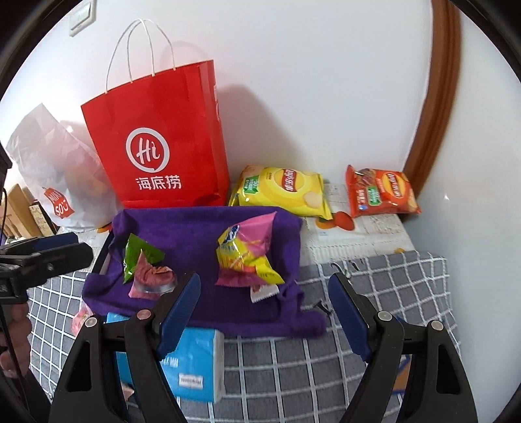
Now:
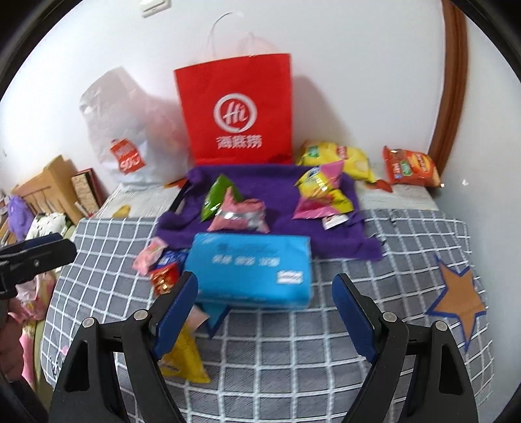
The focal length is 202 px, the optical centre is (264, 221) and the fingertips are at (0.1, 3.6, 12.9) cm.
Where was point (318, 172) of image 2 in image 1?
[235, 237]
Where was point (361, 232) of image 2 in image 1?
[297, 310]
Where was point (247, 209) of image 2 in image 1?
[156, 282]
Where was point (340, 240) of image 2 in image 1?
[264, 325]
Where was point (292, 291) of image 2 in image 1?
[196, 393]
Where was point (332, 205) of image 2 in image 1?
[258, 276]
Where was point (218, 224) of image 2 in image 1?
[135, 292]
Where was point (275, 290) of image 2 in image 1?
[179, 390]
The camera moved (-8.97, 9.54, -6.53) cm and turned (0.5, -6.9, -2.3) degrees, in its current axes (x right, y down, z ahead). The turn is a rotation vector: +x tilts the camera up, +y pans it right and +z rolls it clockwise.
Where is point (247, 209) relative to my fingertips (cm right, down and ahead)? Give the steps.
Match in image 1: (156, 282)
Lens distortion: too large to triangulate
Depth: about 30.7 cm
Right of the camera = (x - centre x) * depth / focal length = (247 - 264) * 30.7 / 202 = -2.6 cm
Down from the camera = (y - centre y) * depth / focal length = (209 - 221) * 30.7 / 202 = -1.8 cm
Offset = (right, down, depth) - fingertips = (-2.6, -1.8, 30.7) - (0.1, 3.6, 12.9) = (-2.7, -5.4, 17.8) cm
Between the fingers? no
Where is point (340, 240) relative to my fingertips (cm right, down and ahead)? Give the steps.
Match in image 1: (264, 325)
Lens distortion: too large to triangulate
Depth: about 26.9 cm
Right of the camera: about 10.7 cm
Down from the camera: about 2.7 cm
Offset = (right, down, depth) - fingertips = (10.7, 2.7, 26.9) - (0.1, 3.6, 12.9) = (10.6, -0.9, 14.0) cm
Between the fingers? no
